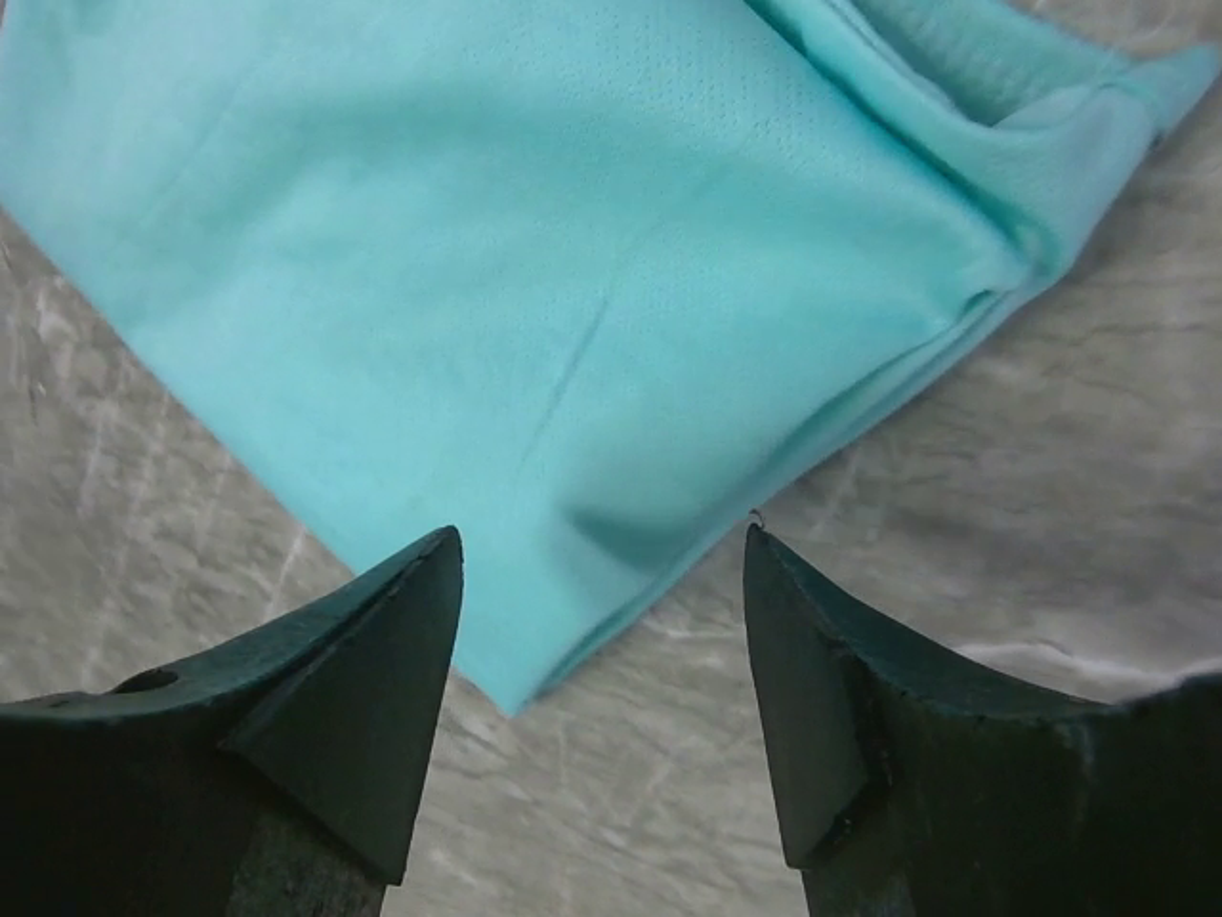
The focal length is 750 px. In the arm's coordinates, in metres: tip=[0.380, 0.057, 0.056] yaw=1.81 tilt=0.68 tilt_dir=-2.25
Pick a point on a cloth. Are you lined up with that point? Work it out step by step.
Cloth: pixel (541, 276)
Where the gripper would land if lowered straight down: (644, 509)
Error right in the picture ≈ -0.026 m
Error up in the picture ≈ 0.049 m
Picture right, in the arm's axes = (cos(yaw), sin(yaw)) = (cos(1.81), sin(1.81)) = (-0.237, 0.972)
Picture up, in the arm's axes = (-sin(yaw), cos(yaw)) = (-0.972, -0.237)
Move = error right × picture right + error up × picture up = -0.026 × (-0.237, 0.972) + 0.049 × (-0.972, -0.237) = (-0.041, -0.037) m
Target = tip + move = (0.380, 0.057) + (-0.041, -0.037) = (0.339, 0.020) m
Distance to move = √((-0.041)² + (-0.037)²) = 0.055 m
Lined up (within 0.02 m)? 0.055 ≥ 0.02, so no
